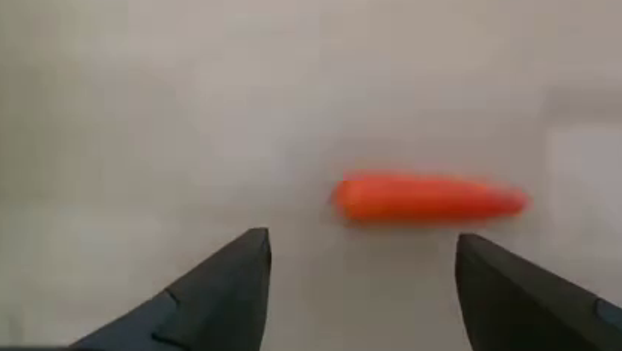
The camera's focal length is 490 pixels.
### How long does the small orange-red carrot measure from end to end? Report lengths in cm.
Around 5.6 cm, longest side.

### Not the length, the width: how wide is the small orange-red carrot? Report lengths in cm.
About 1.3 cm, judging by the image.

